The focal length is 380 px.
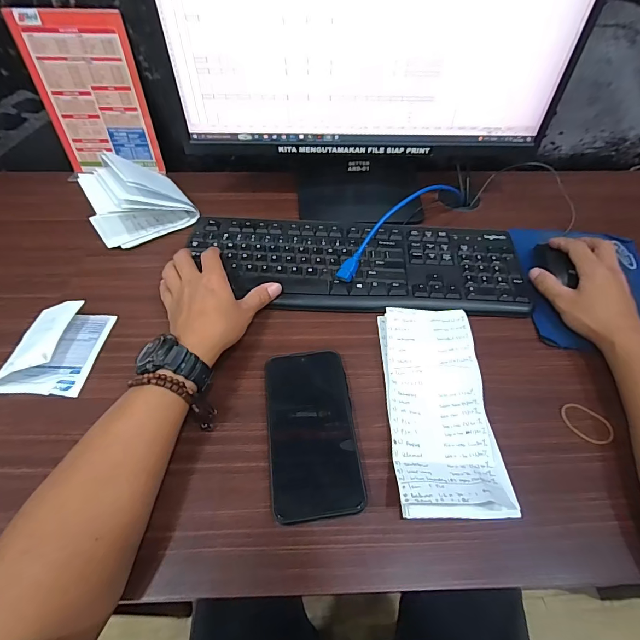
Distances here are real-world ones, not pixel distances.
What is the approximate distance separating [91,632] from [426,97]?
62.6cm

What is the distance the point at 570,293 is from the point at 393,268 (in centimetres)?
20.0

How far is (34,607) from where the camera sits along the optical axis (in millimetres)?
221

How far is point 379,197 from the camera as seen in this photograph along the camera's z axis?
24.84 inches

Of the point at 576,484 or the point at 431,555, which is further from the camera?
the point at 576,484

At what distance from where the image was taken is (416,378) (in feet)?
1.251

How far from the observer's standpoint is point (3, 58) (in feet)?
1.811

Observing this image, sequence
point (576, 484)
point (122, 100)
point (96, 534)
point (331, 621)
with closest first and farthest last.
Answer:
1. point (96, 534)
2. point (576, 484)
3. point (122, 100)
4. point (331, 621)

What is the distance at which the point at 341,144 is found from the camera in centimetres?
53.5

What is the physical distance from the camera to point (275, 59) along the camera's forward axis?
461mm

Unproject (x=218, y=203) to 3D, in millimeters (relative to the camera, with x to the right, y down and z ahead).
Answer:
(-159, -183, 601)

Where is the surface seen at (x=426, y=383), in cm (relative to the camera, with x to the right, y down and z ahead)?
(11.0, 6.6, 37.9)

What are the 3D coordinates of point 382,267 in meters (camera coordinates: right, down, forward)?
(0.080, -0.066, 0.477)

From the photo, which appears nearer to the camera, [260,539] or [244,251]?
[260,539]

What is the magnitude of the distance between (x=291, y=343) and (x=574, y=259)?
34.6 centimetres

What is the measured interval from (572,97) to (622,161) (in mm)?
187

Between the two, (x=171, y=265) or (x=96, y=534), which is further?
(x=171, y=265)

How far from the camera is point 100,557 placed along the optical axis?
0.251 m

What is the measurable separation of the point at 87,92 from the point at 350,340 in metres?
0.540

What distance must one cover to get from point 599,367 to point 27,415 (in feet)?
1.924

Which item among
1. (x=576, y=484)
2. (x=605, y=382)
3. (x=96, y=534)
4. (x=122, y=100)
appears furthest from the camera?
(x=122, y=100)

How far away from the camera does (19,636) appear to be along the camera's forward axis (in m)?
0.214

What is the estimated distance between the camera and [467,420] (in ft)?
1.167
